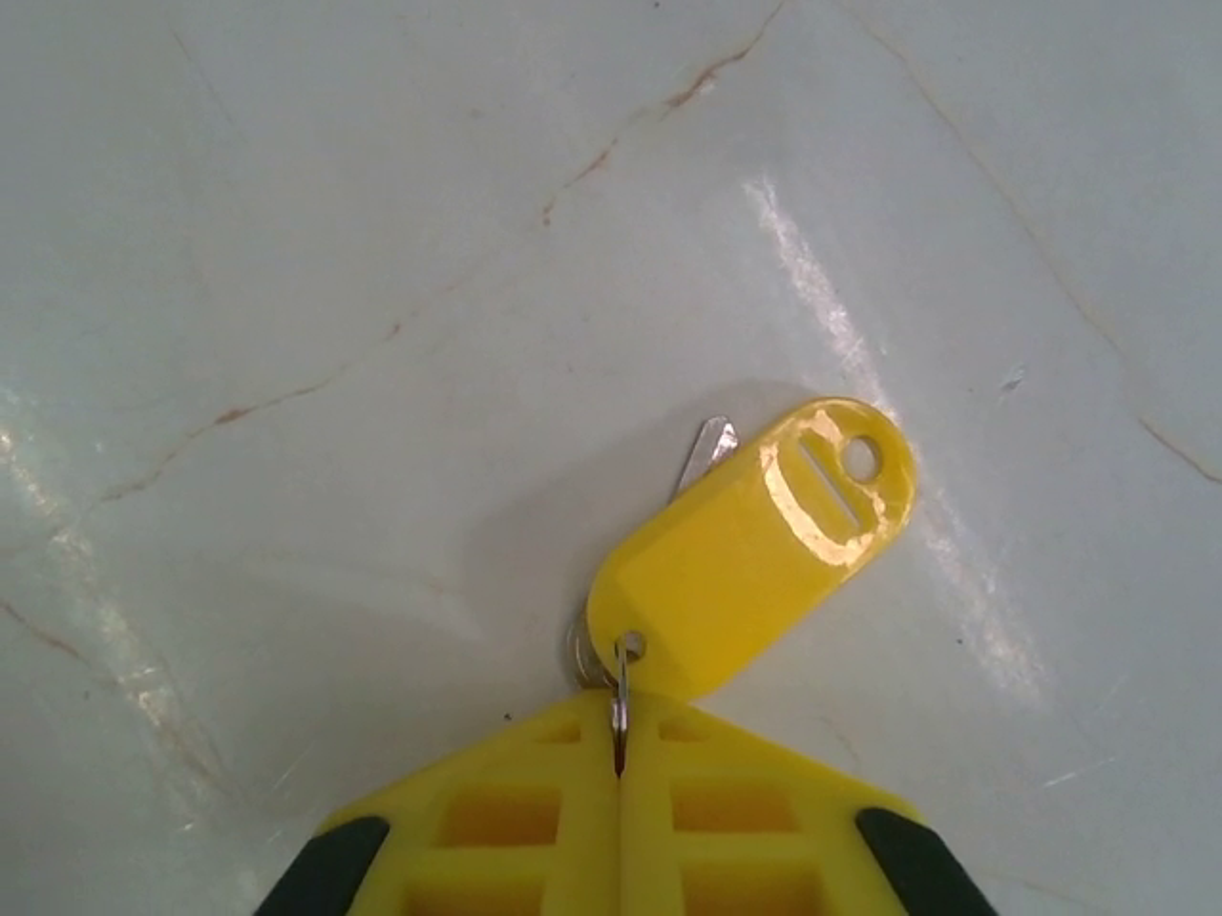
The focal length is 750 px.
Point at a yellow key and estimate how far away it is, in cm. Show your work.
Position in the image: (766, 535)
Edges: (607, 668), (894, 426)
Apparent size = sqrt((894 - 607)^2 + (668 - 426)^2) = 375 px
Actual size: about 4.8 cm
Distance from the camera = focal length * actual size / apparent size = 750 * 4.8 / 375 = 9.6 cm
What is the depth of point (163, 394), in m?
0.09
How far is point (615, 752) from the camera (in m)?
0.08
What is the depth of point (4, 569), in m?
0.09
